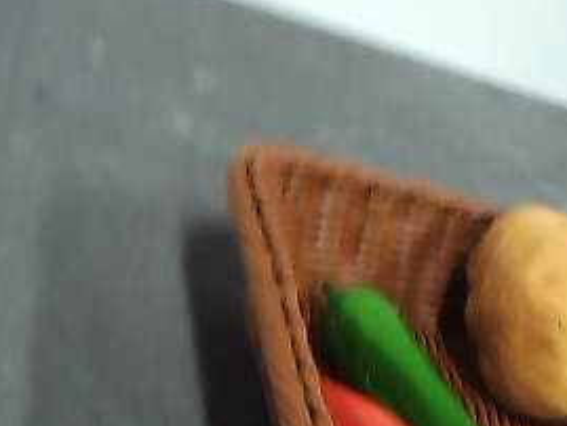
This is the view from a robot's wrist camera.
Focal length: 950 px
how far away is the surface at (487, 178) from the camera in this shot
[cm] 65.0 cm, roughly.
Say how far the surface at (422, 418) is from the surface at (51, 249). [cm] About 16.4 cm.
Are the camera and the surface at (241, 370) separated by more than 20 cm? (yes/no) yes
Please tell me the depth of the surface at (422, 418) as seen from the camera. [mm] It's roughly 325 mm from the lens.
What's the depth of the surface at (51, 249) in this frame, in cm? 38.7 cm or so.
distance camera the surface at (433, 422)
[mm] It's 323 mm away.
